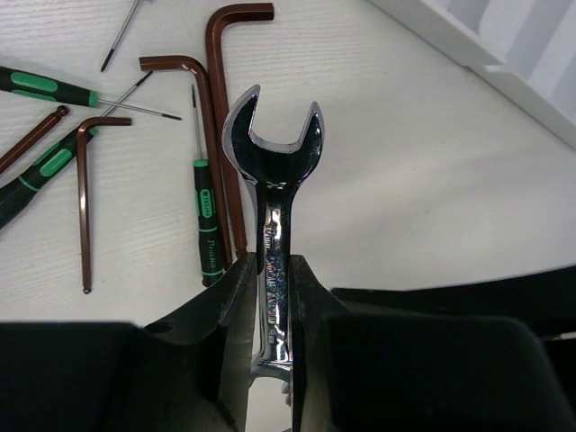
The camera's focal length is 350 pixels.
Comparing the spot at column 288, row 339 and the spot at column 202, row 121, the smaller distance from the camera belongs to the spot at column 288, row 339.
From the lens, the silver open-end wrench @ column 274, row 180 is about 0.120 m away.
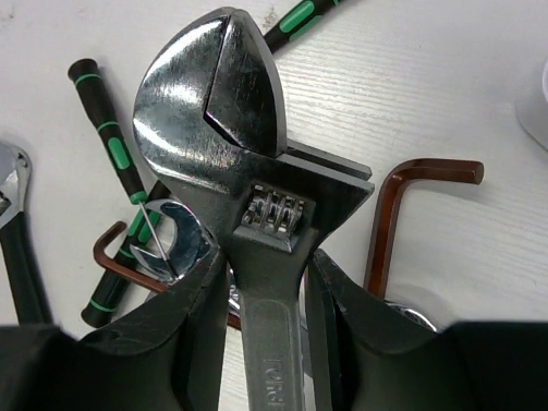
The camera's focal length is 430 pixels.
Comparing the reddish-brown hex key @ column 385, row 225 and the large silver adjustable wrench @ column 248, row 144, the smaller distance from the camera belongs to the large silver adjustable wrench.
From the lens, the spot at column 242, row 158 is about 0.113 m away.
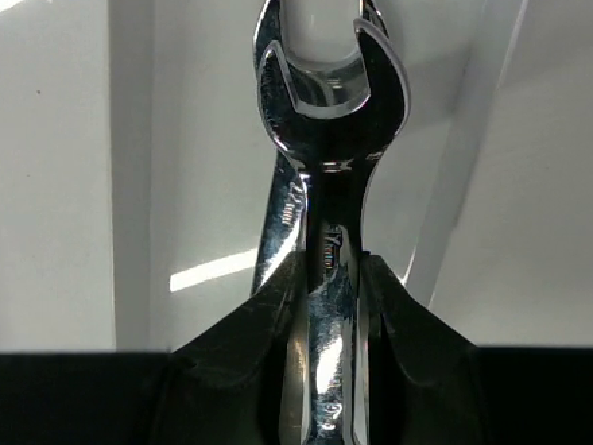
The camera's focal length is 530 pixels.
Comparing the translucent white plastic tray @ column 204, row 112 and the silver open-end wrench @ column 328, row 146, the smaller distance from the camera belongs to the silver open-end wrench.
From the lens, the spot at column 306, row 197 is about 0.138 m away.
